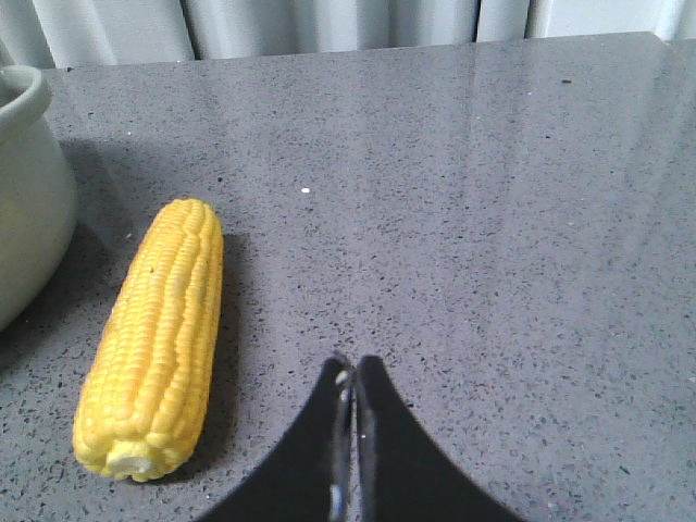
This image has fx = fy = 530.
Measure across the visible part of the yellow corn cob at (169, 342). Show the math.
Real size ≈ 4.7 cm
Opposite edges: (106, 326), (212, 354)
Size in the image = √((212 - 106)² + (354 - 326)²) = 110 px
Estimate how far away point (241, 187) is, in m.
0.387
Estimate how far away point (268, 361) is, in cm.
26.8
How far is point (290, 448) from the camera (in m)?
0.079
